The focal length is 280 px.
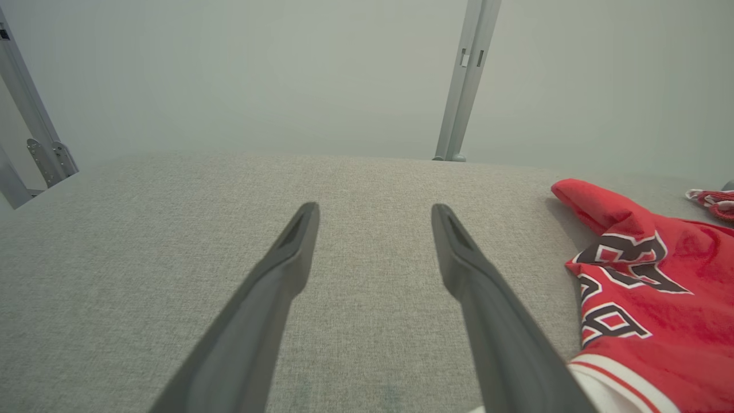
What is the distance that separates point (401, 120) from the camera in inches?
27.21

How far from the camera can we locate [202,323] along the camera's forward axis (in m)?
0.179

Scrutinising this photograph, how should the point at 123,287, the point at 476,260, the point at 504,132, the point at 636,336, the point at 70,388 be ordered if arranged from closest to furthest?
the point at 476,260 < the point at 70,388 < the point at 636,336 < the point at 123,287 < the point at 504,132

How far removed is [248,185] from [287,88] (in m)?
0.398

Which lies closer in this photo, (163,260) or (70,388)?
(70,388)

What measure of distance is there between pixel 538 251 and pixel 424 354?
0.508 feet

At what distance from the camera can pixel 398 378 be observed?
0.530 ft

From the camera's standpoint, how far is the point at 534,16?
589mm

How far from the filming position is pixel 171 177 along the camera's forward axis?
0.328 meters

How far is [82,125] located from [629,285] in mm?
1017

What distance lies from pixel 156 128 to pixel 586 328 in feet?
2.801

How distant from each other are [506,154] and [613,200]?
56.5cm

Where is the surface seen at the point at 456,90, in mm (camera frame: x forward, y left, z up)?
(663, -216, 256)

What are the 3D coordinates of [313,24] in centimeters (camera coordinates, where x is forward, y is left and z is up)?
(57.0, 10.7, 35.7)

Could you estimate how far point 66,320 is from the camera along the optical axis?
0.173 m

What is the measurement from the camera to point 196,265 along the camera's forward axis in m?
0.217

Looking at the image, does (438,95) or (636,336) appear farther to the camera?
(438,95)

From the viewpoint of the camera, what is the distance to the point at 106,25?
21.32 inches

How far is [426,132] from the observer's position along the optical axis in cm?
71.2

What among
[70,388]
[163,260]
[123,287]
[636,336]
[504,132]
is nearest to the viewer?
[70,388]

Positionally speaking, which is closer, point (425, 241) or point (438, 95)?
point (425, 241)

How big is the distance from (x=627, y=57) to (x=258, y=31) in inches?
33.36

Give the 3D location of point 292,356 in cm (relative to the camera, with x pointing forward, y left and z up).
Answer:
(16.7, 4.4, -9.6)
